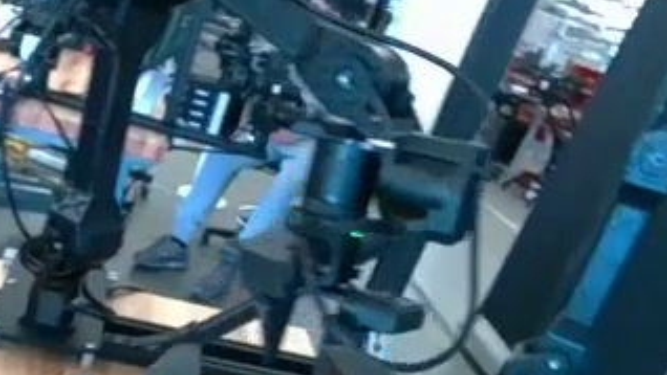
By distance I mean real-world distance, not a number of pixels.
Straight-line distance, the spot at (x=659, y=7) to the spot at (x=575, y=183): 0.77 meters.
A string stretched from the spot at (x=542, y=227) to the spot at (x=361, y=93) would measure 3.01 meters.
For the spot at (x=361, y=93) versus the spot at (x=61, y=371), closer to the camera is the spot at (x=361, y=93).
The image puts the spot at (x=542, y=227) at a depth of 3.40 meters.
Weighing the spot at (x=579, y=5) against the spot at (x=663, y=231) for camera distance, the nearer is the spot at (x=663, y=231).
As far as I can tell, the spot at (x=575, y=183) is 3.26 meters from the camera.
